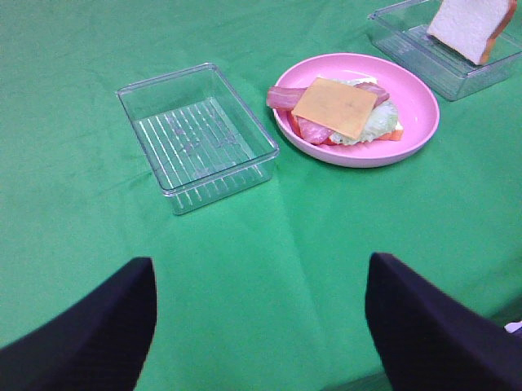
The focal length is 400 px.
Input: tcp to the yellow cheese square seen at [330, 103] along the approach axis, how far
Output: Something like 391 mm.
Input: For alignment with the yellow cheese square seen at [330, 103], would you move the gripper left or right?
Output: The yellow cheese square seen at [330, 103]? right.
